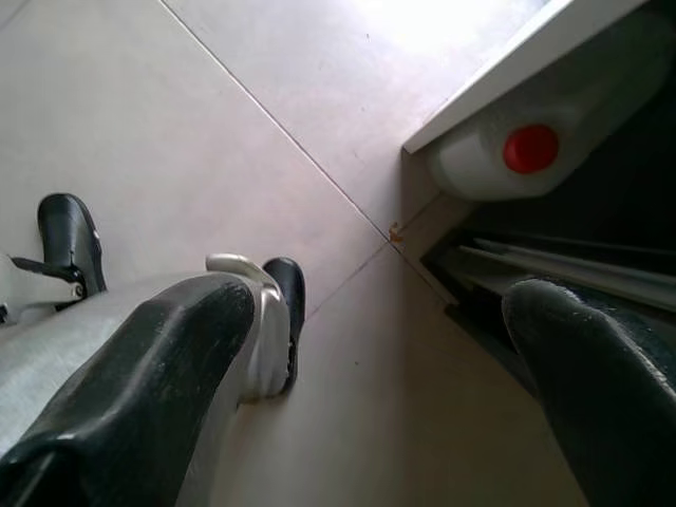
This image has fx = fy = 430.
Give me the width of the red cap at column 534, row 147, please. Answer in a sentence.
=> The width across the red cap at column 534, row 147 works out to 0.047m.
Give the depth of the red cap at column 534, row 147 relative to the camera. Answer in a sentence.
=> The camera depth at the red cap at column 534, row 147 is 0.373m.
